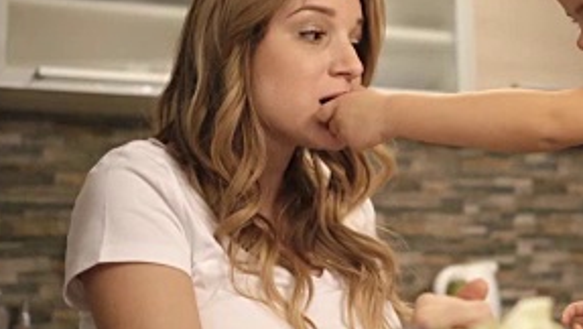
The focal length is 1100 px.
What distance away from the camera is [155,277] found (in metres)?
1.17

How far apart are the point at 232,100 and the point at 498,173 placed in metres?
2.43

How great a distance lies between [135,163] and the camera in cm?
132

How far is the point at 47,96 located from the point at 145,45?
281mm

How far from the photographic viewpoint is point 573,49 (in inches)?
136

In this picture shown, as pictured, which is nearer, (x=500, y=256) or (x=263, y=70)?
(x=263, y=70)

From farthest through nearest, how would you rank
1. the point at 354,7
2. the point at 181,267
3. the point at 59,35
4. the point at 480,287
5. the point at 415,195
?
the point at 415,195, the point at 59,35, the point at 354,7, the point at 181,267, the point at 480,287

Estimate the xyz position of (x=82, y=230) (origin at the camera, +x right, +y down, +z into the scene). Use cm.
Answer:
(-23, 7, 123)

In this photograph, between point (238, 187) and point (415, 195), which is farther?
point (415, 195)

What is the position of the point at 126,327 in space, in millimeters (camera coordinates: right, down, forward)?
(-164, 165, 1141)

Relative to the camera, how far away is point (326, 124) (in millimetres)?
1368

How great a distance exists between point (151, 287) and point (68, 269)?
0.41 ft

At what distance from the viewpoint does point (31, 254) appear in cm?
315

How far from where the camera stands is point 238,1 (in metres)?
1.42

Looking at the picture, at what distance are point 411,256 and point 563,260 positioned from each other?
1.98 feet

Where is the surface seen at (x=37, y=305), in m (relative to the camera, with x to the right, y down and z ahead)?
(-0.69, 0.39, 3.14)

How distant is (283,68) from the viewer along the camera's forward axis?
140cm

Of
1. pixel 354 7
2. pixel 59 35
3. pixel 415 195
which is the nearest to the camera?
pixel 354 7

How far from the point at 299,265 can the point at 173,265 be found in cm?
25

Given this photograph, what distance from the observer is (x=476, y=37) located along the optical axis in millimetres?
3291

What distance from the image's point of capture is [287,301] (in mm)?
1347

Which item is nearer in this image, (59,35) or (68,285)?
(68,285)

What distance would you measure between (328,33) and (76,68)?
1.54 m
